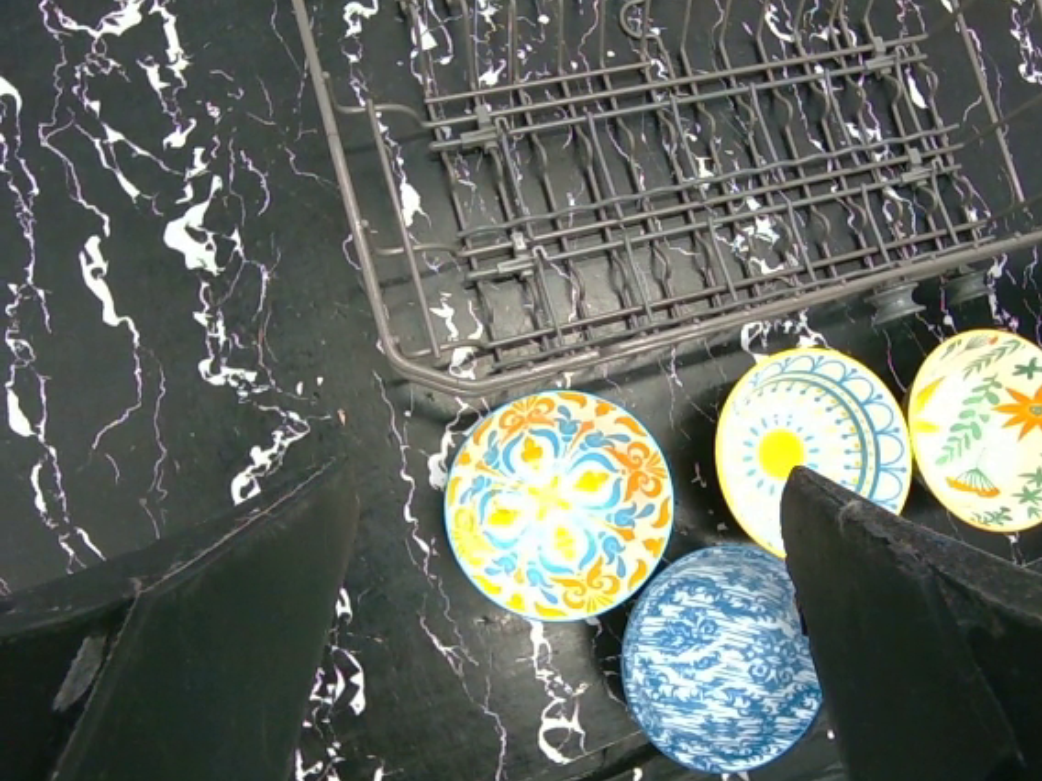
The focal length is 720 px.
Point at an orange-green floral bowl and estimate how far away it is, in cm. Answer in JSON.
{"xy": [997, 424], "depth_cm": 47.6}
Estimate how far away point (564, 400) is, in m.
0.387
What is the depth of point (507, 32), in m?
0.460
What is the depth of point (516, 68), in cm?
45.2
